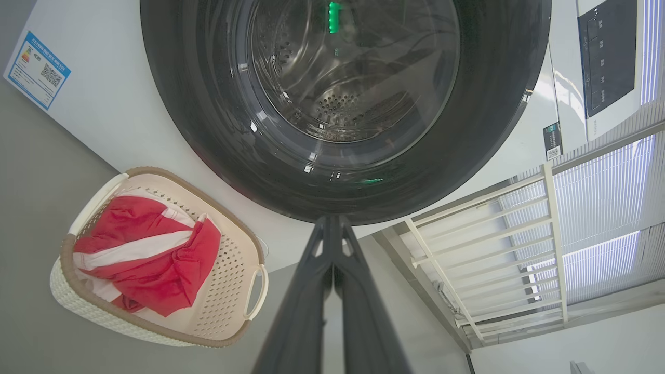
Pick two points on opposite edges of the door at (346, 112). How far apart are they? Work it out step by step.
Real size ≈ 49.1 cm
Edges: (169, 112), (522, 112)
Size in pixels = 522 − 169 = 353 px
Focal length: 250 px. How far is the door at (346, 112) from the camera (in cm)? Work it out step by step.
Depth = focal length × real size / size in pixels = 250 × 49.1 / 353 = 34.8 cm
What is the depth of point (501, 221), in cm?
150.4
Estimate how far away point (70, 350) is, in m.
0.311
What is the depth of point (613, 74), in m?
0.335
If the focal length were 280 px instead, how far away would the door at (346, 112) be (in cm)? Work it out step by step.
Depth = focal length × real size / size in pixels = 280 × 49.1 / 353 = 38.9 cm
